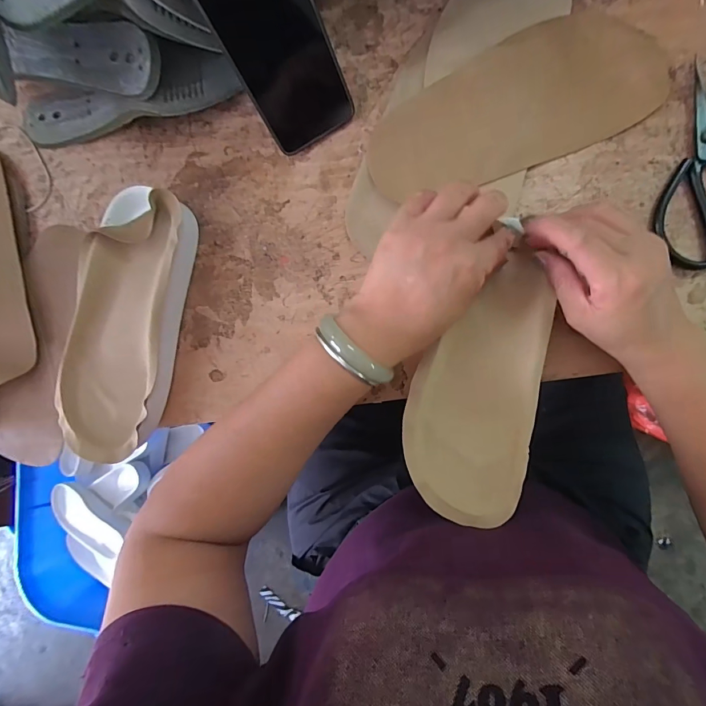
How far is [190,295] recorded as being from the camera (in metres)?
0.407

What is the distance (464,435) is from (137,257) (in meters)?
0.342

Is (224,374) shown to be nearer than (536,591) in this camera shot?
No

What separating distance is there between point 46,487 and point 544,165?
1.150 m

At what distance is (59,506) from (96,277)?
792mm

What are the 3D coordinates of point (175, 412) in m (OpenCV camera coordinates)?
(-0.171, 0.061, 0.394)

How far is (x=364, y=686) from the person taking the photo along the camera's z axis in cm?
16.5

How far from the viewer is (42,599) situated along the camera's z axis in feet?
3.037

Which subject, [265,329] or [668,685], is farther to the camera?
[265,329]

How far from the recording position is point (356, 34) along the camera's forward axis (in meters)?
0.395

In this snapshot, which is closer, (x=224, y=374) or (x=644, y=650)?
(x=644, y=650)

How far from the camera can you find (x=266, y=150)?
403 millimetres

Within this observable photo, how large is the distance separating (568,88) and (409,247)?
229 millimetres

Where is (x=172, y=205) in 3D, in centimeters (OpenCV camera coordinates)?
(-16.0, -13.0, 38.0)

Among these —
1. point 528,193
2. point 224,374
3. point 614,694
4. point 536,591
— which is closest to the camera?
point 614,694

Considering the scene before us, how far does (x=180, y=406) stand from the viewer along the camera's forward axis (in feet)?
1.297

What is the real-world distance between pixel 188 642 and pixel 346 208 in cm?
35.2

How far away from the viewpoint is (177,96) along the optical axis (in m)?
0.393

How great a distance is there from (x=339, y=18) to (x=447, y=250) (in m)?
0.291

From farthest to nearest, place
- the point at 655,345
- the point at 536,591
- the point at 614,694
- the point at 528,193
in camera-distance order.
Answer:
the point at 528,193 > the point at 655,345 > the point at 536,591 > the point at 614,694

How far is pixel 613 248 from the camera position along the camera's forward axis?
0.831ft

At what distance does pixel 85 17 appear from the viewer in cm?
38.4

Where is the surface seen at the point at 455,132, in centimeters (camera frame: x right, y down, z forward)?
(9.3, -19.3, 35.8)
